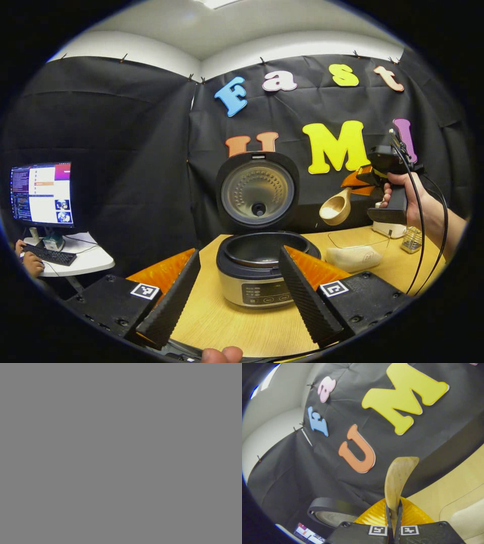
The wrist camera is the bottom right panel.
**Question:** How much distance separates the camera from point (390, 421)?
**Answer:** 0.514m

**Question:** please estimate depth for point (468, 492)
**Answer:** 0.240m

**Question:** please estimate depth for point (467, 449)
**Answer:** 0.345m

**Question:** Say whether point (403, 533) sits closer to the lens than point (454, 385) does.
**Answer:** Yep

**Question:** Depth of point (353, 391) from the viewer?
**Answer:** 0.554m

